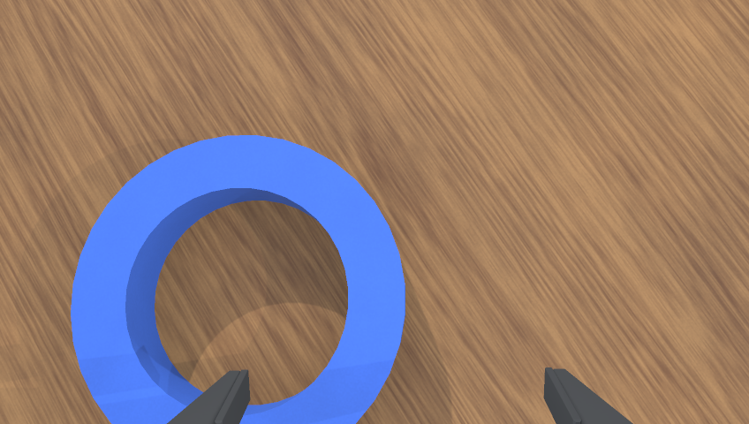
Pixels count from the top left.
Q1. How far across, left or right, is point [124, 403] from the jaws? Report lengths in inches. Just the number. Count right as positive.
A1. -3.5

Q2. which direction should the robot hand go, and how much, to face the roll of tape @ [158, 222] straight on
Report lengths in inches. Just the number. Positive means right and up.
A2. [-3.2, 1.5]

Q3. Work out how far left or right point [456, 294] is from the claw. Report lengths in inches. Just the number. Positive means right.
A3. 0.9

Q4. Calculate the end-effector-frame translation, excluding approach, that aligns the gripper with point [535, 13]. Report lengths in inches. Just the number. Use signs: + is right and up.
A4. [2.2, 4.5]

Q5. From where this photo was taken, how far away is the roll of tape @ [158, 222]? Report lengths in inches. Just the number.
A5. 8.3

